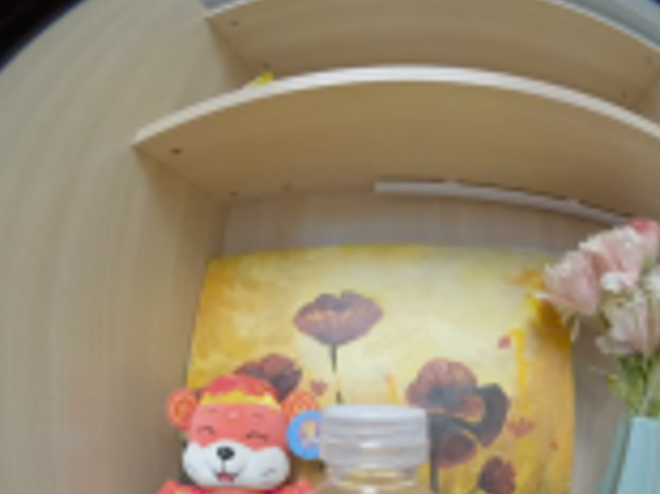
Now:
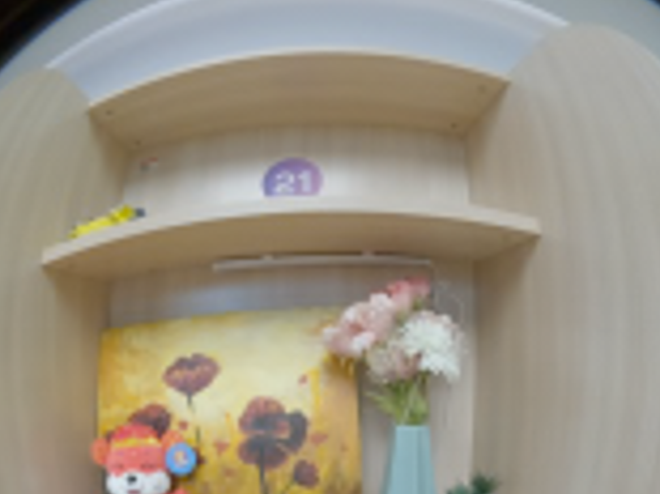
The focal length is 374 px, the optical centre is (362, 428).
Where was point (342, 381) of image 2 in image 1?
[555, 351]
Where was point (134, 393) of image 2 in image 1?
[246, 339]
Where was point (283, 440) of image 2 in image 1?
[471, 425]
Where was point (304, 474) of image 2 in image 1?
[495, 479]
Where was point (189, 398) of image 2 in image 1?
[332, 350]
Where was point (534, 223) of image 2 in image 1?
out of view
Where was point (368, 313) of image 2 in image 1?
[617, 245]
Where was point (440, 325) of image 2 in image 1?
out of view
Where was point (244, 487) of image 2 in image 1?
hidden
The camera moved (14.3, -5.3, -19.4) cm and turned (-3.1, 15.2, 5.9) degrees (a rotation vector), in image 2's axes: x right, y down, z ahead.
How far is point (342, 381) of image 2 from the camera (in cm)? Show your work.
Match in image 1: (555, 351)
Lens distortion: too large to triangulate
Estimated depth ≈ 63.3 cm
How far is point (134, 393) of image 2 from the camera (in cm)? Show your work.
Match in image 1: (246, 339)
Lens distortion: too large to triangulate
Estimated depth ≈ 59.1 cm
